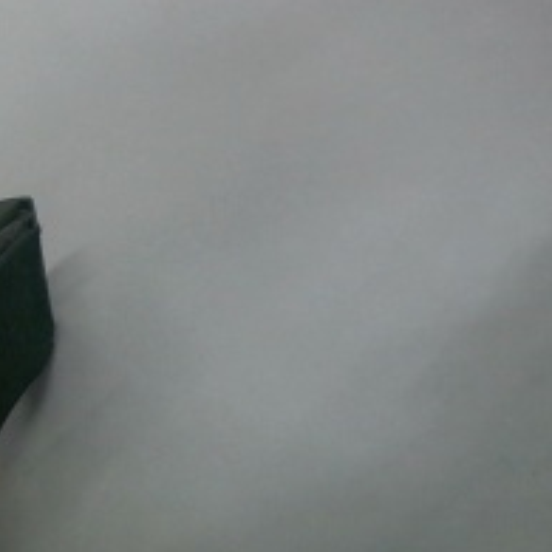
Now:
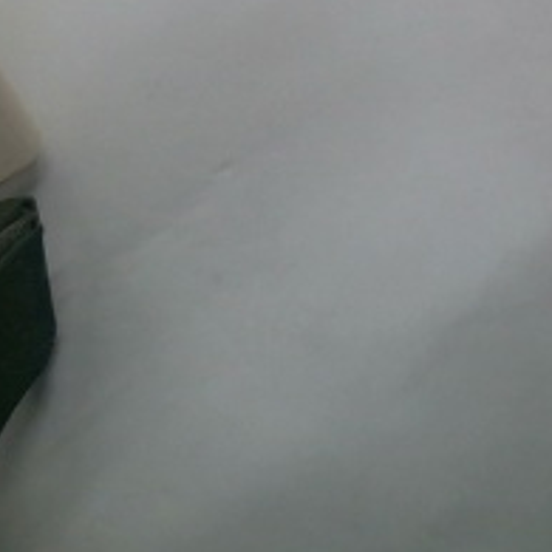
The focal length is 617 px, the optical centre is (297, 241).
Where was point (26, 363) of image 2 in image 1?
on the gripper
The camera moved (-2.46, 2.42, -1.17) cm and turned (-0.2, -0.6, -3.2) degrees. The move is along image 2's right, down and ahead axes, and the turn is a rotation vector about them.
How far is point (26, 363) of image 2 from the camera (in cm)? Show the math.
In image 1: it moves with the camera, so can't triangulate
Estimated depth ≈ 7.9 cm
